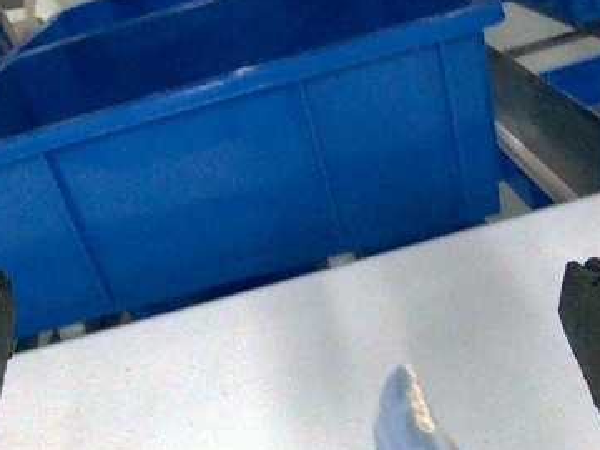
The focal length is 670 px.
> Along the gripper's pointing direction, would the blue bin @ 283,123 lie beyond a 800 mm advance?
no
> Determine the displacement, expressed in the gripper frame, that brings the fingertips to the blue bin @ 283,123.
25 mm to the right, 160 mm down, 334 mm forward
